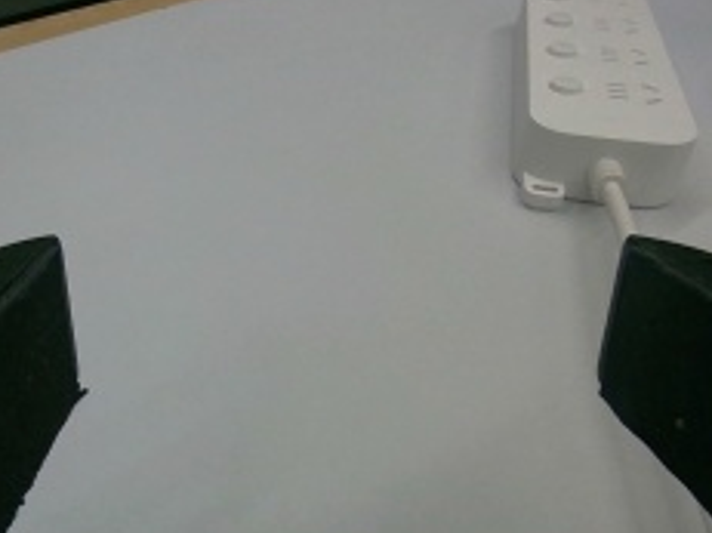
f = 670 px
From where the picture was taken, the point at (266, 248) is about 10.4 inches away.
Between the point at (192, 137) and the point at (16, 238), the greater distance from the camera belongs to the point at (192, 137).
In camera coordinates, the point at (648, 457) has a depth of 7.7 inches.
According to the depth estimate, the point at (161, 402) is 7.9 inches from the camera.
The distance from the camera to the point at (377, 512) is 6.9 inches.
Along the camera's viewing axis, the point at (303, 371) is 8.4 inches out.
